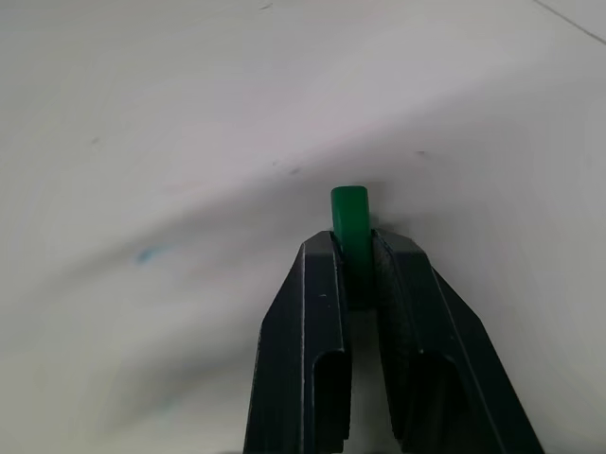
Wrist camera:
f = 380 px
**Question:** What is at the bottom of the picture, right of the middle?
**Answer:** Dark gripper fingers

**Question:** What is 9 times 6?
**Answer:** 54

**Question:** Where along the depth axis is the point at column 227, row 193, counting from the camera? A rough figure will do.
**Answer:** Approximately 113 millimetres

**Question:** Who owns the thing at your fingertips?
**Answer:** I can't tell from the photo.

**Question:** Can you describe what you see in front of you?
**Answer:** My dark gripper fingers reach in from the bottom of the view, with a small green object between their tips. Behind it is a pale, whitish surface with soft shadows, a few small dark specks and some faint blue marks.

**Question:** Give me the range from the camera to the point at pixel column 349, row 220. A rough figure will do.
**Answer:** Approximately 94 millimetres

